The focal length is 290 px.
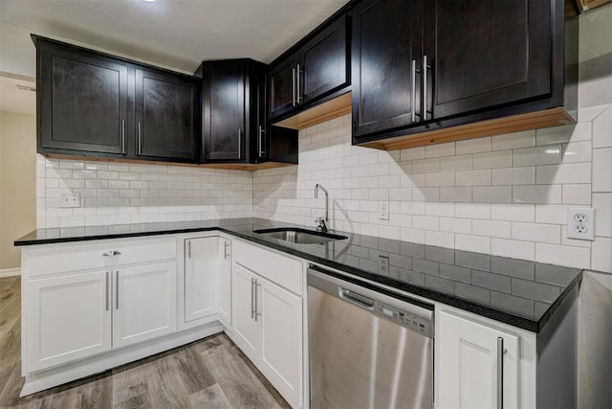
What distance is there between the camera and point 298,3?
1758 mm

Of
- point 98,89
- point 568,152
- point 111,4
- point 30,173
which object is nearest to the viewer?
point 568,152

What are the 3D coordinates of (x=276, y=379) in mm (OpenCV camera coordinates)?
(-166, 999, 1653)

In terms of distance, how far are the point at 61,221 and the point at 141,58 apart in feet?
4.88

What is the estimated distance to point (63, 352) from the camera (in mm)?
1837

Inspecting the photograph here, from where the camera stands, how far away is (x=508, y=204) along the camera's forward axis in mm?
1260

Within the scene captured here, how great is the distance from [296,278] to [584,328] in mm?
1169

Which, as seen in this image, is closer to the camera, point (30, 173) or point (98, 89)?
point (98, 89)

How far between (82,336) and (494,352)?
7.56 ft

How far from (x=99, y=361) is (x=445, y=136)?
2577mm

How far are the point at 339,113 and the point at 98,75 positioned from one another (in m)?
1.79

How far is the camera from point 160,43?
7.31ft

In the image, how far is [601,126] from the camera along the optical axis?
1.04 metres

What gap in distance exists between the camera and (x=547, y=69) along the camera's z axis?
0.89m

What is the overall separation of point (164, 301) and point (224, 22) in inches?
79.8

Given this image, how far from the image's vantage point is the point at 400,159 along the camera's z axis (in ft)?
5.55

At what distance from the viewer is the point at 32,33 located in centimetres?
212

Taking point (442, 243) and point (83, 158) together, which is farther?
point (83, 158)

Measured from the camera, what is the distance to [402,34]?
1.30 metres

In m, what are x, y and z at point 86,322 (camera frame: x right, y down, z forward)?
(-1.44, 0.77, 1.90)

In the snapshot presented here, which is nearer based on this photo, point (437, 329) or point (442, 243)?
point (437, 329)

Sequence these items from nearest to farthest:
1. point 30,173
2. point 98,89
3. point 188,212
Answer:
point 98,89 → point 188,212 → point 30,173

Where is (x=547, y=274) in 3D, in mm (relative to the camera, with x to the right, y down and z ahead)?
(852, 246, 1022)
